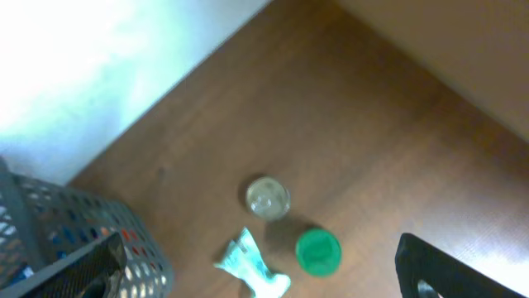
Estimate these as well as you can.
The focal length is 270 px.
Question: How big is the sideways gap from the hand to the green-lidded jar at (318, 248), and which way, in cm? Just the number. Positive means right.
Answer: 8.1

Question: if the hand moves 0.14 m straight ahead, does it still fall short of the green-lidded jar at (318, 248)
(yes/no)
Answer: yes

